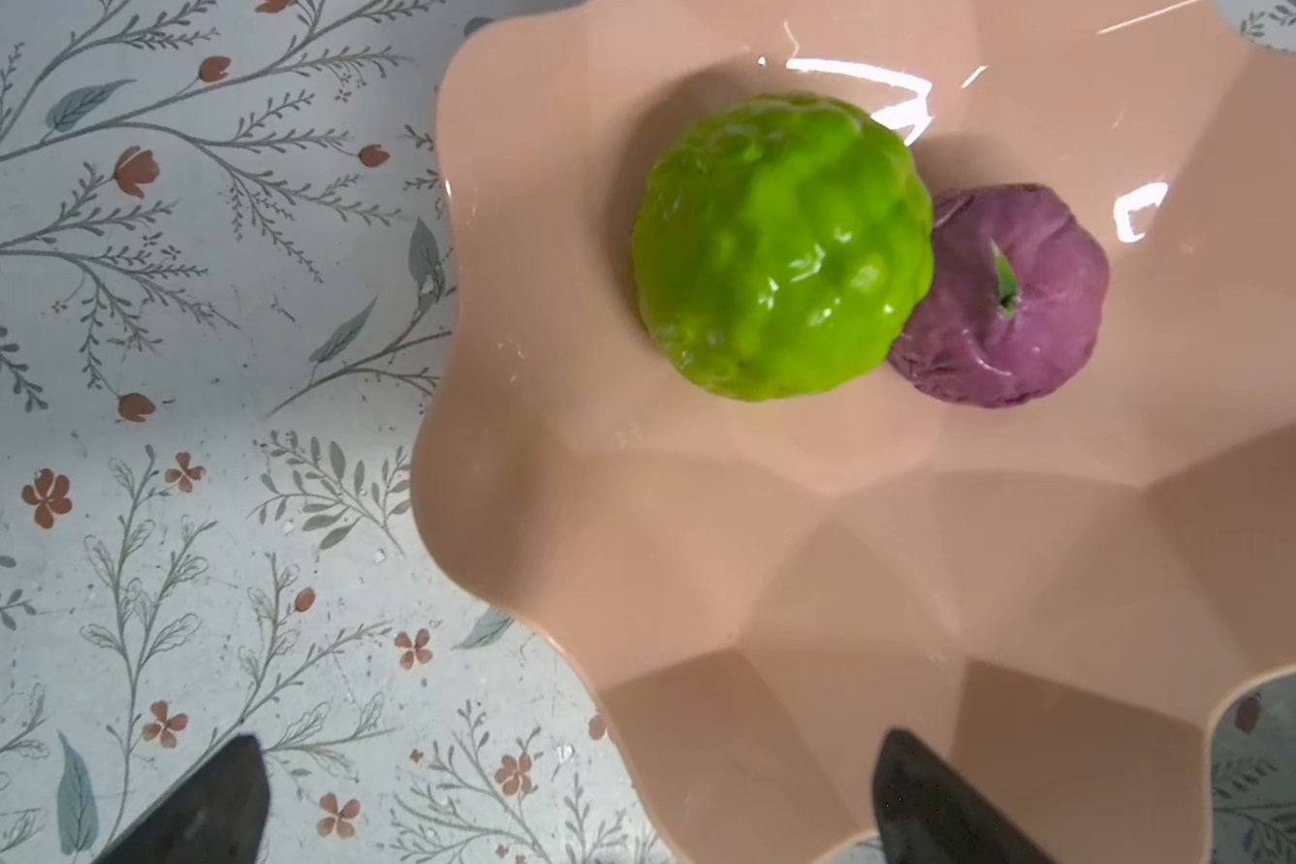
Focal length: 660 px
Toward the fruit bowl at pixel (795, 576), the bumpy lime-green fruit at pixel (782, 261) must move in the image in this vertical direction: down.
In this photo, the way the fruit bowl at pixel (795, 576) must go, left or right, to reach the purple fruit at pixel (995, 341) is right.
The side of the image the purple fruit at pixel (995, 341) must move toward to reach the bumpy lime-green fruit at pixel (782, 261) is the left.
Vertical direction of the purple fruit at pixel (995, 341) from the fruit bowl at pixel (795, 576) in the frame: up
